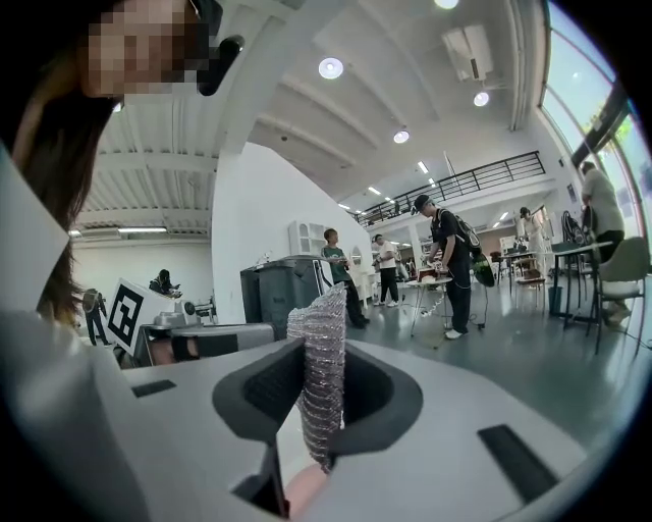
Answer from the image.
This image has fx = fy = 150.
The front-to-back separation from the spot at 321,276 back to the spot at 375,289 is 264 cm.
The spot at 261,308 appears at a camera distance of 143 cm.
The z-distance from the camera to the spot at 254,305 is 160 cm.
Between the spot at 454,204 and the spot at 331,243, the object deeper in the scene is the spot at 454,204.
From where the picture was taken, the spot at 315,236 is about 291 cm away.
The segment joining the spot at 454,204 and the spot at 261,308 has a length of 603 cm.
